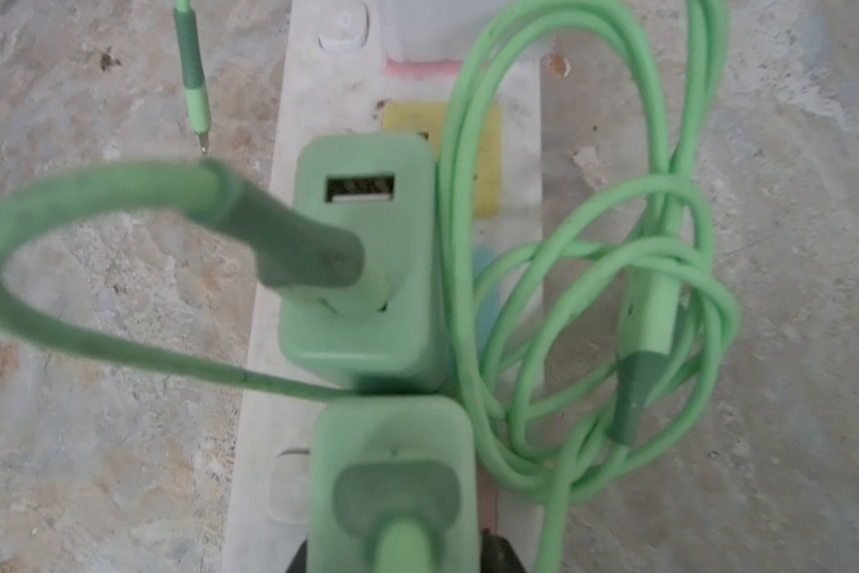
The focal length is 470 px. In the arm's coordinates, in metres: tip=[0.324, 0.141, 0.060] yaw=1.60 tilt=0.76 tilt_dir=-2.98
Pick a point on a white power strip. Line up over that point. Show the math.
White power strip: at (332, 95)
Going straight down, the gripper lands at: (399, 568)
Offset right in the image: about -0.022 m
Offset up in the image: about 0.116 m
Image right, in the arm's axes = (cos(yaw), sin(yaw)) = (cos(1.60), sin(1.60)) = (-0.029, 1.000)
Image up, in the arm's axes = (-sin(yaw), cos(yaw)) = (-1.000, -0.029)
Move = offset right * image right + offset up * image up = -0.022 * (-0.029, 1.000) + 0.116 * (-1.000, -0.029) = (-0.115, -0.025) m
Target = tip + move = (0.324, 0.141) + (-0.115, -0.025) = (0.209, 0.116) m
Distance to move = sqrt((-0.115)^2 + (-0.025)^2) = 0.118 m
Already lined up (within 0.02 m)? 0.118 >= 0.02, so no
